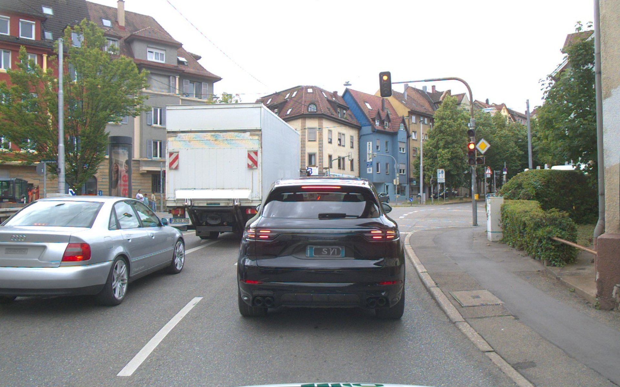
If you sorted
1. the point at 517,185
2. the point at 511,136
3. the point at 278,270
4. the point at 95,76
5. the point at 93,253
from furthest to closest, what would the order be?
the point at 511,136 > the point at 95,76 > the point at 517,185 > the point at 93,253 > the point at 278,270

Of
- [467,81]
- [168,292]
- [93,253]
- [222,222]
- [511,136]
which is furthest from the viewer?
[511,136]

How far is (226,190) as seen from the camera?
43.3 ft

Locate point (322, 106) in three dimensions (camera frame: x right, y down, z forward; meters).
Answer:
(1.06, -10.89, 70.95)

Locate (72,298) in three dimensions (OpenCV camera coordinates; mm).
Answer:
(-3307, 1399, 7100)

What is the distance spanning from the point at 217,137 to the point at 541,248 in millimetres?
7964

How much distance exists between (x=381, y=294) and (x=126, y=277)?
356cm

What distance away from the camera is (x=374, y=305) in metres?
5.63

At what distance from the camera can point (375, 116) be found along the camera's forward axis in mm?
78663

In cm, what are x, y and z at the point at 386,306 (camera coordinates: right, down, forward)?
(78, 121, 571)

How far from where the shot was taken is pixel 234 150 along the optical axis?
13.2m

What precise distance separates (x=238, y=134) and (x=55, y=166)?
19.8 metres

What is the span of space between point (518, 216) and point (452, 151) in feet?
180

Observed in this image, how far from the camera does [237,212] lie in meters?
13.1

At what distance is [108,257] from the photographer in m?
6.47

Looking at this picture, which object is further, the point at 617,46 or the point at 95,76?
the point at 95,76

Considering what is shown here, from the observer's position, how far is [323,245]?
550 centimetres

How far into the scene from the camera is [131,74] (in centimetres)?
2863

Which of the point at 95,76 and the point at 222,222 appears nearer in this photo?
the point at 222,222

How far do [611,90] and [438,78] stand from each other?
594 inches

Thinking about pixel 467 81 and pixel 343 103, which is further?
pixel 343 103

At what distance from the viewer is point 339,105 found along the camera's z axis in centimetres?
7352

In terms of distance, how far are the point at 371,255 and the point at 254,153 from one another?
787 centimetres
